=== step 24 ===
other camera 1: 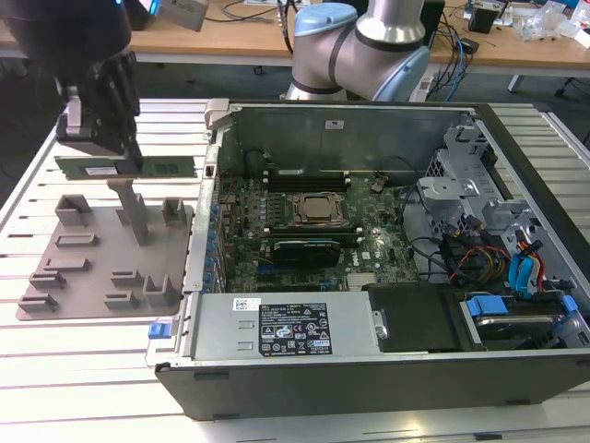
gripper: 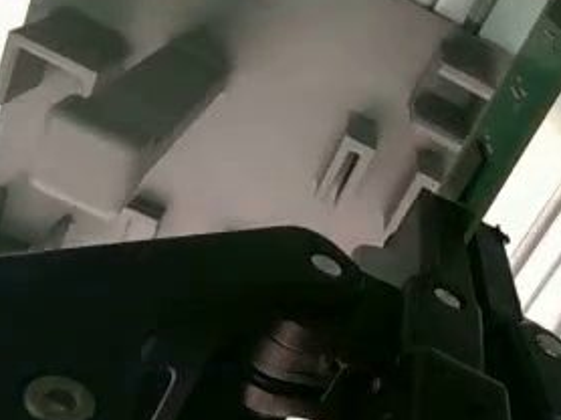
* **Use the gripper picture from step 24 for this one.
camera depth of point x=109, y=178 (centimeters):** 25.2
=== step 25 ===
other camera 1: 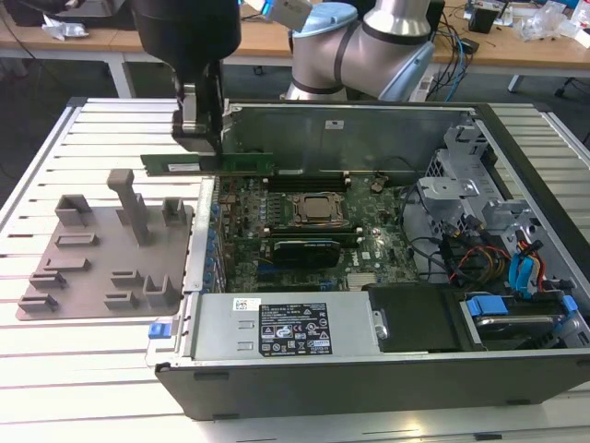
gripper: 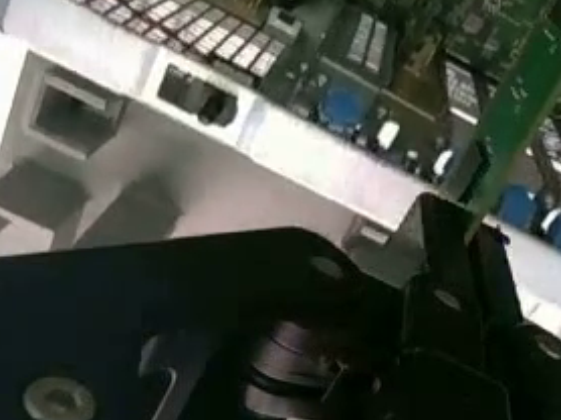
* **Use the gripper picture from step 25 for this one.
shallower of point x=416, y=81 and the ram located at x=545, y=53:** ram located at x=545, y=53
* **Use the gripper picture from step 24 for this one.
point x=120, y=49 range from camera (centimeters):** 37.5
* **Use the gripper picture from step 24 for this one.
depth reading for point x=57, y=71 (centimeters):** 38.7
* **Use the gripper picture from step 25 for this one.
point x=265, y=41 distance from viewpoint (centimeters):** 30.8
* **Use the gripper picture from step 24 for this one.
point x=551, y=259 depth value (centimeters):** 39.2
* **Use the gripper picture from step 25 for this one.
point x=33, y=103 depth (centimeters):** 35.9
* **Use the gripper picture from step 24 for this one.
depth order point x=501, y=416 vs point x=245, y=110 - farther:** point x=245, y=110
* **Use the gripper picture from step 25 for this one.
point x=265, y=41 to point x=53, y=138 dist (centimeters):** 11.0
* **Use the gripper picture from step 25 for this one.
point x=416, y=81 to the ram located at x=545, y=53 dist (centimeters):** 11.3
